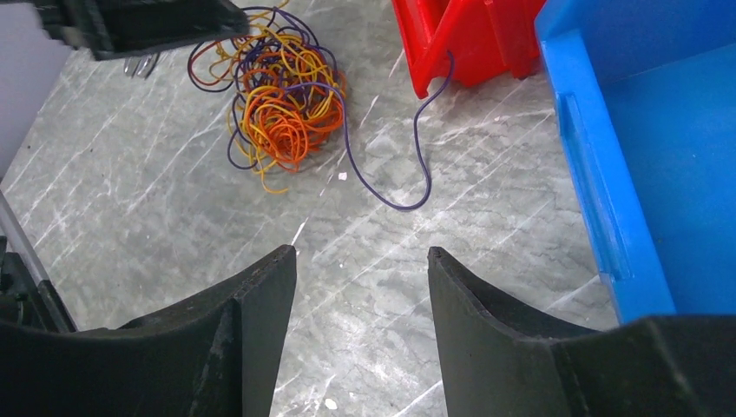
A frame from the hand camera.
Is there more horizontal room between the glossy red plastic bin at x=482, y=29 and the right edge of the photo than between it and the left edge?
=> No.
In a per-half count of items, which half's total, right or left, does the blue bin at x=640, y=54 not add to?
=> Left.
